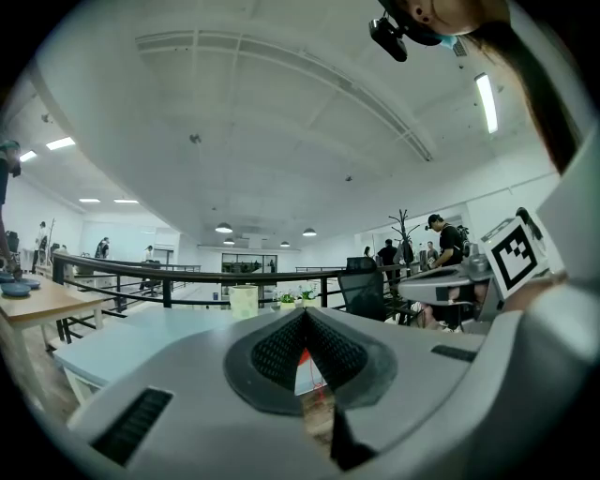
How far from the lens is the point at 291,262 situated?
5.869 m

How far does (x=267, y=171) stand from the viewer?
3.343 meters

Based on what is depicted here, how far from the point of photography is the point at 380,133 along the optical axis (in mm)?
2242

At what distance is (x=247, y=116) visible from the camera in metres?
1.938

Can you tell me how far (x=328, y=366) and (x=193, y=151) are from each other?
3795 millimetres

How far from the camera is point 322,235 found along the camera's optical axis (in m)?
5.814

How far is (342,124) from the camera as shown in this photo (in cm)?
216.1

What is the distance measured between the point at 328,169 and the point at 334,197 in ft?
4.448

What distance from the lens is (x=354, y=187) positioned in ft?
13.337

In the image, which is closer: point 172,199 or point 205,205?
point 172,199

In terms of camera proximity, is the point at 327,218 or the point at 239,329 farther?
the point at 327,218

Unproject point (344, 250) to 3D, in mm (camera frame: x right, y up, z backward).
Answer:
(1627, -505, -5179)

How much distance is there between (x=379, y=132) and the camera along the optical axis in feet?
7.303

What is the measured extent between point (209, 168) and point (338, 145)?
120.57 inches

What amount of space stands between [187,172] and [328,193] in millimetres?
4073

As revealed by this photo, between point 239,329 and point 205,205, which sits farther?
point 205,205

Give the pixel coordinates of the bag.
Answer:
(302, 358)

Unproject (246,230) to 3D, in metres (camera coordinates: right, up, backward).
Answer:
(-2.419, 0.318, -5.973)
